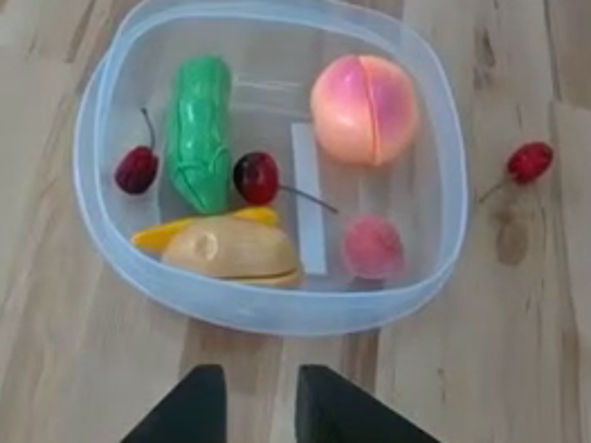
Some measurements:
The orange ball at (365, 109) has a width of 0.050 metres.
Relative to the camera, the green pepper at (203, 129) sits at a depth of 0.331 metres.
